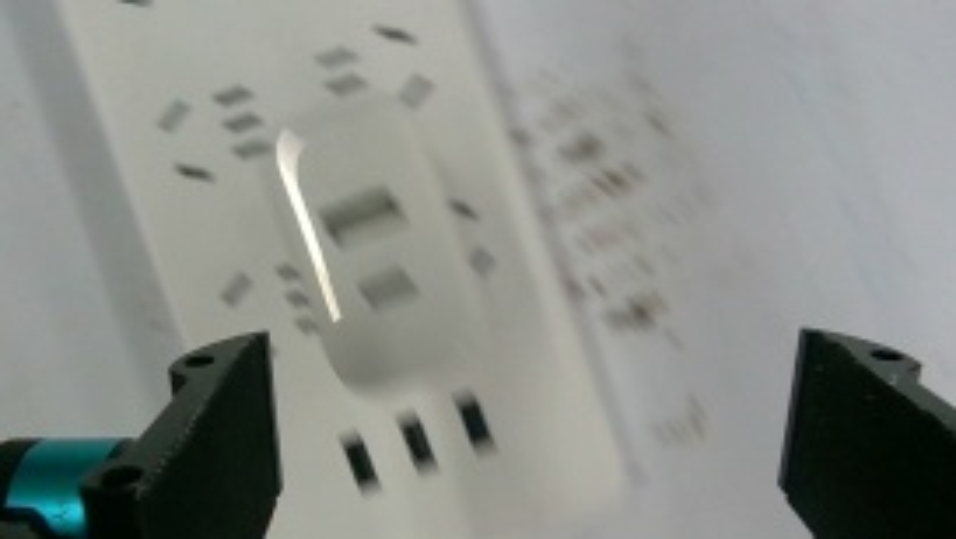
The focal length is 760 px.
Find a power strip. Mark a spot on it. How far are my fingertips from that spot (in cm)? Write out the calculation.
Where the fingertips would meet: pixel (510, 379), depth ≈ 11.2 cm
Power strip: pixel (274, 40), depth ≈ 17.3 cm
Forward = object depth - fingertip depth = 17.3 - 11.2 = 6.1 cm
Right of the fingertips ≈ -4.9 cm
Down from the fingertips ≈ -7.4 cm
Distance = sqrt(forward^2 + right^2 + down^2) = sqrt(6.1^2 + (-4.9)^2 + (-7.4)^2) = 10.8 cm
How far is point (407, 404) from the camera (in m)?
0.176
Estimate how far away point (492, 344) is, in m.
0.175
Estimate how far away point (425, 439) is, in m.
0.176
